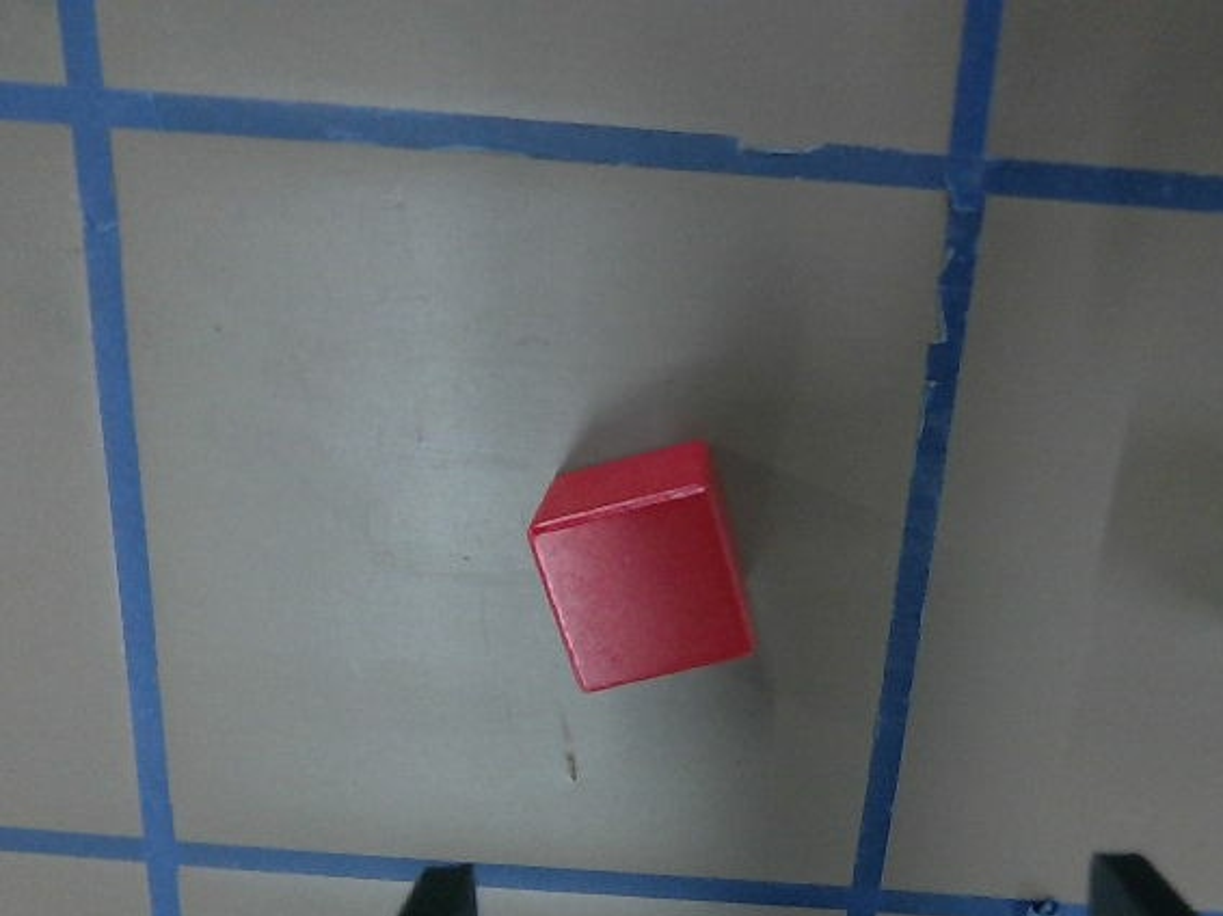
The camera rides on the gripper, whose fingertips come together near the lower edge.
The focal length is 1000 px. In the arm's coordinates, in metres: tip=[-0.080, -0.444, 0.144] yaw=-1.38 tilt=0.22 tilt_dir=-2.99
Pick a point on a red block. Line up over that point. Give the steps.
Red block: pixel (627, 534)
Going straight down, the gripper lands at: (747, 615)
Offset right in the image ≈ -0.030 m
Offset up in the image ≈ 0.022 m
Image right, in the arm's axes = (cos(yaw), sin(yaw)) = (cos(-1.38), sin(-1.38)) = (0.190, -0.982)
Image up, in the arm's axes = (-sin(yaw), cos(yaw)) = (0.982, 0.190)
Move = offset right · image right + offset up · image up = -0.030 · (0.190, -0.982) + 0.022 · (0.982, 0.190) = (0.016, 0.034) m
Goal = tip + move = (-0.080, -0.444) + (0.016, 0.034) = (-0.064, -0.410) m
Distance to move = √(0.016² + 0.034²) = 0.038 m
Lined up before moving (within 0.02 m)? 0.038 ≥ 0.02, so no
